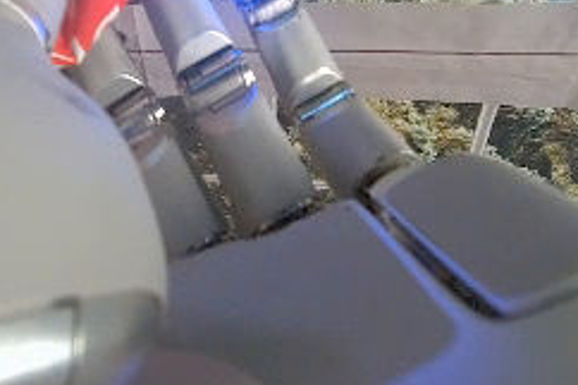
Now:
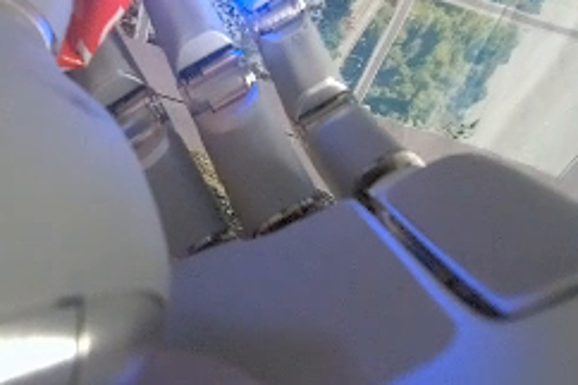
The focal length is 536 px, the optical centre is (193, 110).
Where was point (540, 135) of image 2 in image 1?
out of view
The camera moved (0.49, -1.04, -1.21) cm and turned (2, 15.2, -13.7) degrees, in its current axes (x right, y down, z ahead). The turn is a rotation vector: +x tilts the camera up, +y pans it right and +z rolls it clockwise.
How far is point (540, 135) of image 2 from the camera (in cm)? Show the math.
Match in image 1: out of view, so can't triangulate
Estimated depth ≈ 46.6 cm
